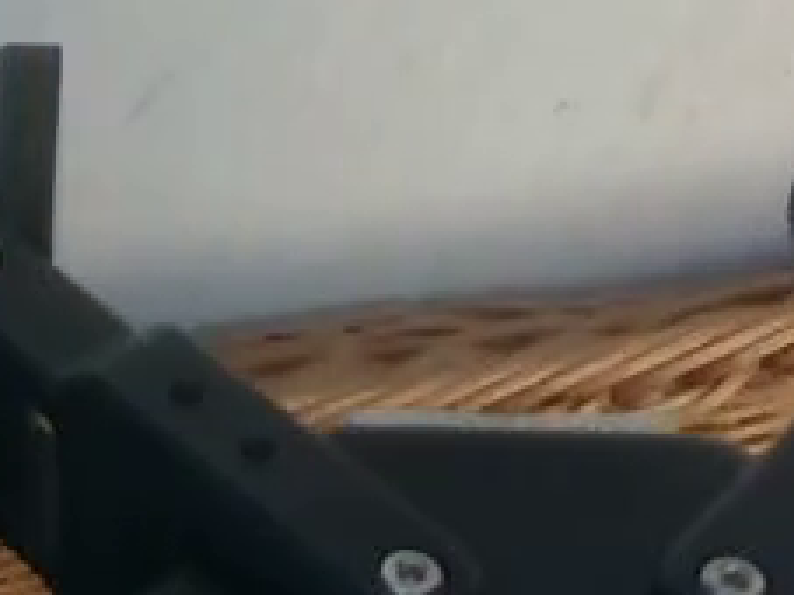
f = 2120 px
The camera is 35.7 centimeters above the table.
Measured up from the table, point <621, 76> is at 0.0 centimeters.
